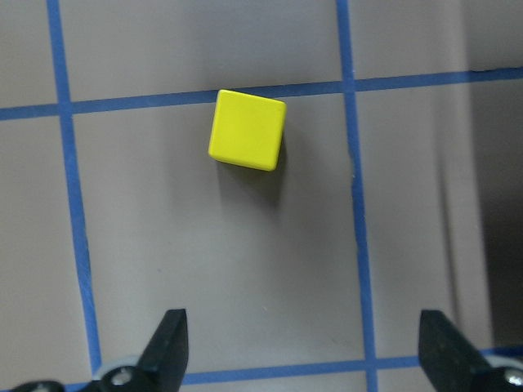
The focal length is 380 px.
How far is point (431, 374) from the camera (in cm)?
13.4
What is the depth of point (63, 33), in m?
0.31
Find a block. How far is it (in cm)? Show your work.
Pixel: (248, 124)
Edge pixels: (240, 165), (254, 95)
Size in pixels = sqrt((254 - 240)^2 + (165 - 95)^2) = 71 px
True size ≈ 5.0 cm
Depth = focal length * true size / size in pixels = 380 * 5.0 / 71 = 26.8 cm
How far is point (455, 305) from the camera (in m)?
0.33
